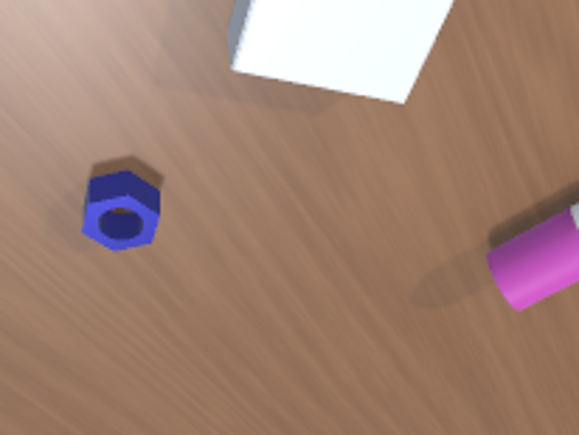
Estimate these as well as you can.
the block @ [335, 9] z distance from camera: 20 cm
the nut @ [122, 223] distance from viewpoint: 26 cm
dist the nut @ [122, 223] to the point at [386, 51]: 9 cm
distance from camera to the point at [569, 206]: 28 cm
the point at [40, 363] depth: 30 cm
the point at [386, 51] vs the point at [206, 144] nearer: The point at [386, 51]
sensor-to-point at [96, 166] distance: 25 cm
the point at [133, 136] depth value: 24 cm
